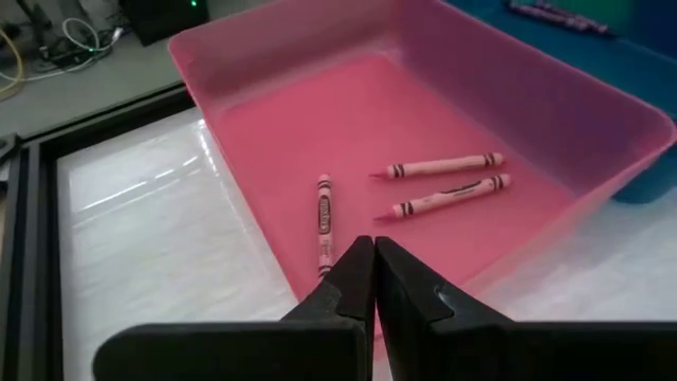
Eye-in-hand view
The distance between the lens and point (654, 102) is 28.8 cm.
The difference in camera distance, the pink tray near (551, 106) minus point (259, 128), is -5.3 cm.
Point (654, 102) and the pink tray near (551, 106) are 13.8 cm apart.
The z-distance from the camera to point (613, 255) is 20.1 cm.
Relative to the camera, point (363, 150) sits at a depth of 26.2 cm.
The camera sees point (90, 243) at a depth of 21.6 cm.
